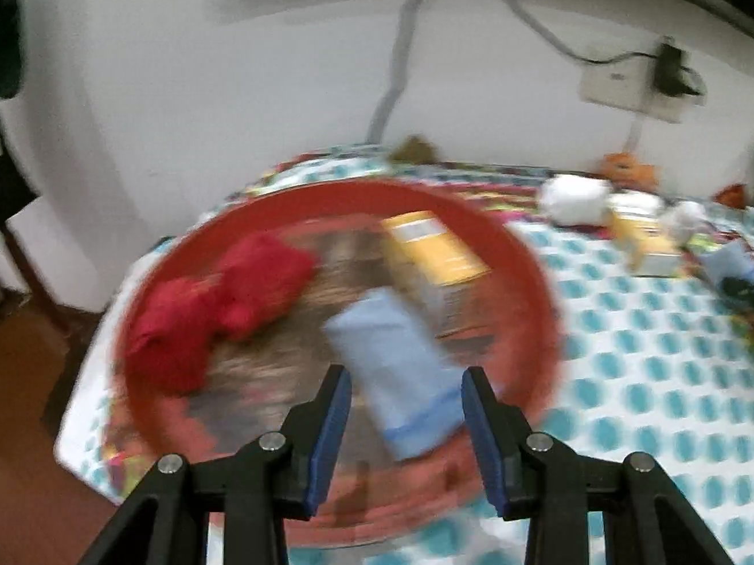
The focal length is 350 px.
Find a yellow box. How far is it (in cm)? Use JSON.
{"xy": [431, 263], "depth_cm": 22.6}
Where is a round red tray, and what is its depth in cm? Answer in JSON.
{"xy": [386, 498], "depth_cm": 15.9}
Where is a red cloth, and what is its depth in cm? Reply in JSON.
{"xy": [265, 273], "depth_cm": 24.0}
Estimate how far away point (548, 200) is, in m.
0.34
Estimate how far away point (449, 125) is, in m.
0.45
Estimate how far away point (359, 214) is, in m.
0.36
